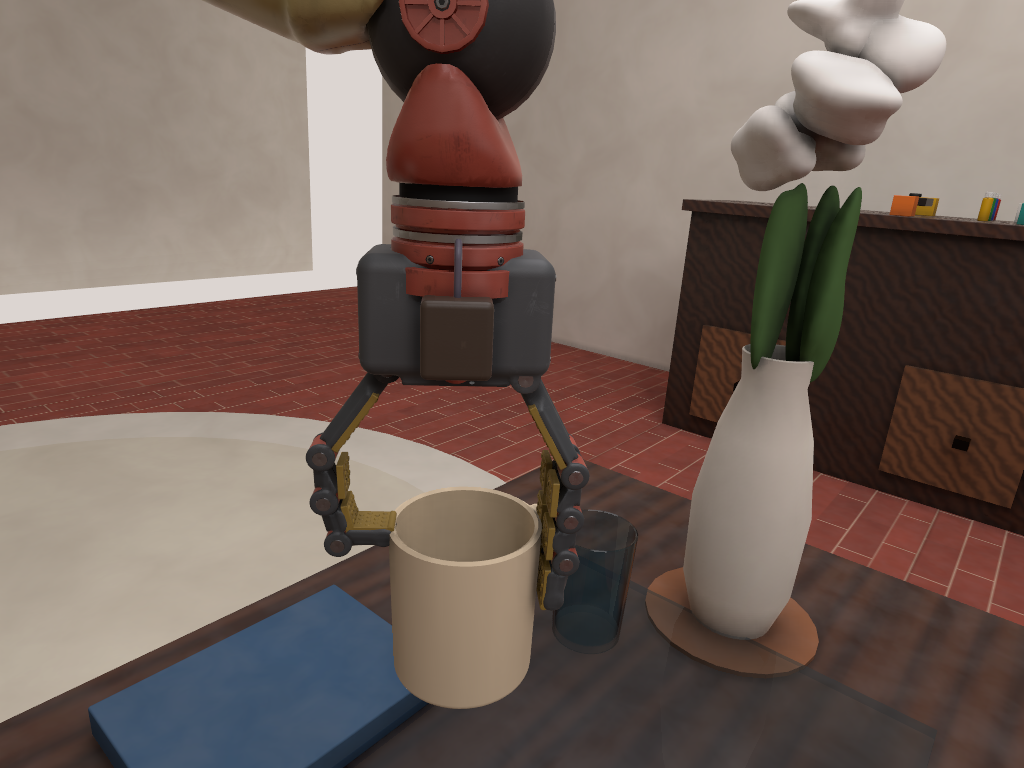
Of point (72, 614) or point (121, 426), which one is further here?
point (121, 426)

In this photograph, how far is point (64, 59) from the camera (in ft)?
13.577

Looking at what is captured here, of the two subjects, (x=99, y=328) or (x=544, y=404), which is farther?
(x=99, y=328)

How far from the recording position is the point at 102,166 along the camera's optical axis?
4.439 m

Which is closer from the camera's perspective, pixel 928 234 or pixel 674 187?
pixel 928 234

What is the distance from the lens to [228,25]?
4.832 meters

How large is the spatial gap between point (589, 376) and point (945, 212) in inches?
63.52

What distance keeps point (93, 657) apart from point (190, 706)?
3.142 feet

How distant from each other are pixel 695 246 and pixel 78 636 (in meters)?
2.182

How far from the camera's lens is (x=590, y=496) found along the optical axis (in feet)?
3.160

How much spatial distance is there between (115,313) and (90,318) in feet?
0.541

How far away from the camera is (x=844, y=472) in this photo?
2.255 meters

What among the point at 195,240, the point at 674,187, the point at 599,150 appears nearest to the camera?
the point at 674,187

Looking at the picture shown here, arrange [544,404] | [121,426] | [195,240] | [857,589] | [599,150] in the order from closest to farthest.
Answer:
[544,404] → [857,589] → [121,426] → [599,150] → [195,240]

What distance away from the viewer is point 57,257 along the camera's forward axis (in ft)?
14.334

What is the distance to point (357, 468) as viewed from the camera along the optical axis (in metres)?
2.101

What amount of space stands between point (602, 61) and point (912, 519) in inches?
101.13

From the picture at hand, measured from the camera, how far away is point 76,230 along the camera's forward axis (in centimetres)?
441.4

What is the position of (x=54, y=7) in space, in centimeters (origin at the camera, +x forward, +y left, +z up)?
(403.7, 283.7, 233.5)

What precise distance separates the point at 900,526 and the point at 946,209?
1336 millimetres

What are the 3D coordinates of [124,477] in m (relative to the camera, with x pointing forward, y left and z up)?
(1.948, 1.160, -0.280)

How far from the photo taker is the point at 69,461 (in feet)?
6.644

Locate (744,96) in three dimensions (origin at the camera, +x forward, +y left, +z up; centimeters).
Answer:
(291.6, -104.1, 128.8)
